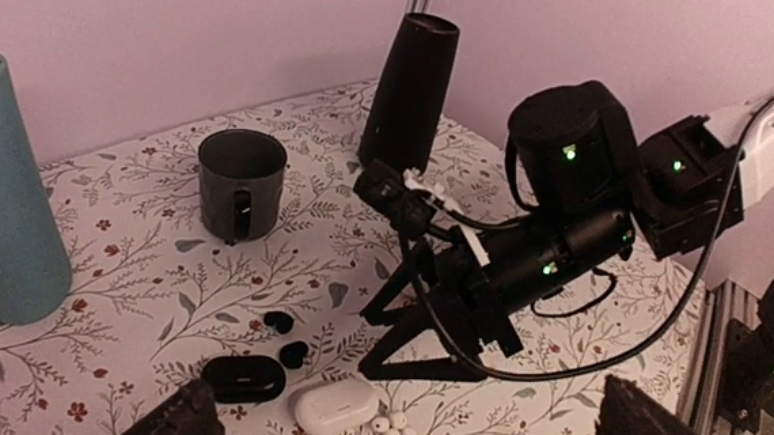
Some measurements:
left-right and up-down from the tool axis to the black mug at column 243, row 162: 17.8 cm left, 10.5 cm down
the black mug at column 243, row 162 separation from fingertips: 42.8 cm
